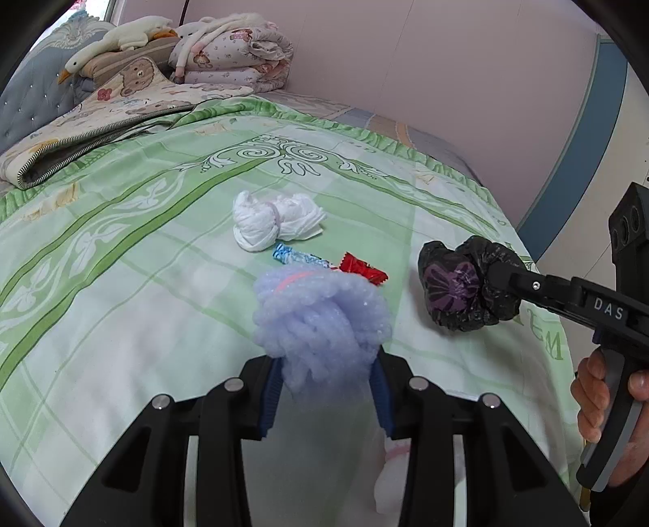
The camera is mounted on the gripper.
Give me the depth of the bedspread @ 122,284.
around 13.9 centimetres
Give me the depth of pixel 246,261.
around 18.9 centimetres
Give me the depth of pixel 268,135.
around 44.9 centimetres
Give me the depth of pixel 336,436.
around 11.4 centimetres
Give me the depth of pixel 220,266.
around 17.9 centimetres
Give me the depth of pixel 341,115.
around 89.8 centimetres
